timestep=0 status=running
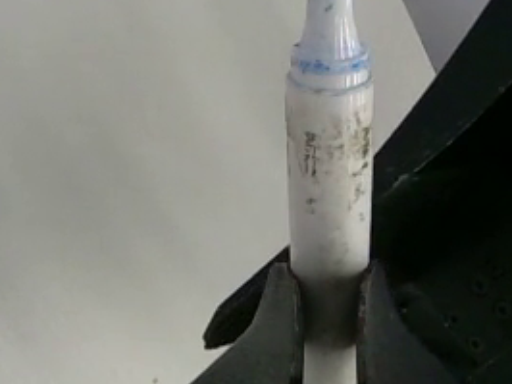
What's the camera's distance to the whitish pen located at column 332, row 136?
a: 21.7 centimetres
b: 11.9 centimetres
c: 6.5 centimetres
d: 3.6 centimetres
b
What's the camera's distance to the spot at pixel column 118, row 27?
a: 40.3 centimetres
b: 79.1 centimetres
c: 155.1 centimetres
a
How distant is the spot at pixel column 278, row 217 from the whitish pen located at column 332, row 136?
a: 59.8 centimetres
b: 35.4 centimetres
b
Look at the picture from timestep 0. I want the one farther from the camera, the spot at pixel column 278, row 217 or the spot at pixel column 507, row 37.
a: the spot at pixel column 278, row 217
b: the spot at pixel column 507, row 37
a
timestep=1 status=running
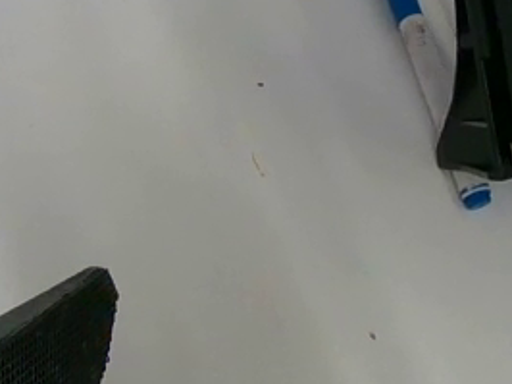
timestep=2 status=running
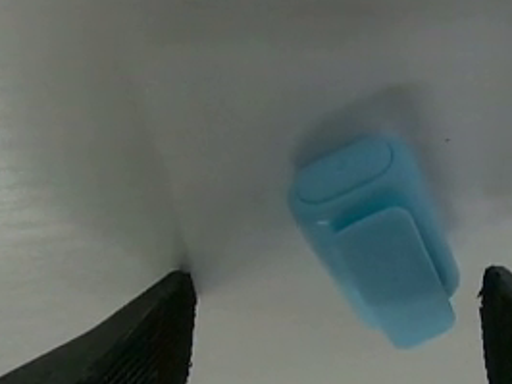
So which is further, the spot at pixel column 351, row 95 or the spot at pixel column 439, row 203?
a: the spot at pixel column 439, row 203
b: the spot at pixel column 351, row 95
a
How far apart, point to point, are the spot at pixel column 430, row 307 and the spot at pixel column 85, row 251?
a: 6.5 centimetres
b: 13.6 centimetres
a
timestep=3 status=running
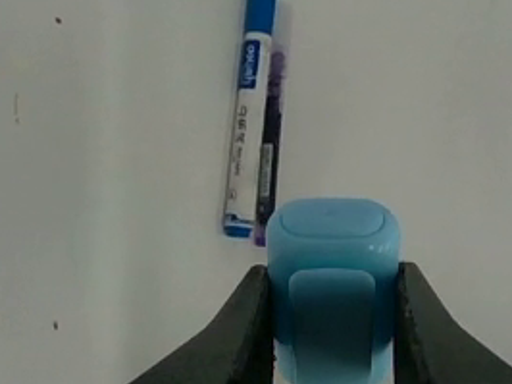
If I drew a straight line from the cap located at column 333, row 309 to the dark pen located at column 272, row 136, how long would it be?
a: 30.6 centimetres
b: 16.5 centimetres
a
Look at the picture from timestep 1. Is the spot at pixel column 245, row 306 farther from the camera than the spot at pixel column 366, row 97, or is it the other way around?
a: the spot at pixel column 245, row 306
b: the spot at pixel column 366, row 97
b
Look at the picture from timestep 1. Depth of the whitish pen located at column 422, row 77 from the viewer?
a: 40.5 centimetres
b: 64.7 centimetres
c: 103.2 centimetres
a
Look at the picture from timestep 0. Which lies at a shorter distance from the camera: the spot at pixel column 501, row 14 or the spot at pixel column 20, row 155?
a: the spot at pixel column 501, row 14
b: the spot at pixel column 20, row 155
a
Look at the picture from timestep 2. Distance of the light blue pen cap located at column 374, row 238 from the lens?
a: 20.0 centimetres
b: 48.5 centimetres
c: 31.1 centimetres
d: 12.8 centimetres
d
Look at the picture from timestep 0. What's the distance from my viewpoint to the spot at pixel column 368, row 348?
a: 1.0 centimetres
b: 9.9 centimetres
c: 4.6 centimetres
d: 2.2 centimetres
b
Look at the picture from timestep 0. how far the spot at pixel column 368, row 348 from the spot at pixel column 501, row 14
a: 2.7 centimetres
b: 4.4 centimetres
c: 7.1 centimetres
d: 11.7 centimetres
d
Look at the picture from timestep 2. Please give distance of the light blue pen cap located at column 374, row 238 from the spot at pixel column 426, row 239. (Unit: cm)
1.1 centimetres.
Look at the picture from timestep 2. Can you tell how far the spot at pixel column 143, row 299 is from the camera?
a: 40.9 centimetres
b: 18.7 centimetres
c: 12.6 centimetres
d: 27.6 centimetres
c
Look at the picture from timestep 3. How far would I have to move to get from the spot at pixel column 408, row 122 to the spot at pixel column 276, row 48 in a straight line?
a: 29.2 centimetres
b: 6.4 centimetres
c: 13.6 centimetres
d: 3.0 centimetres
c
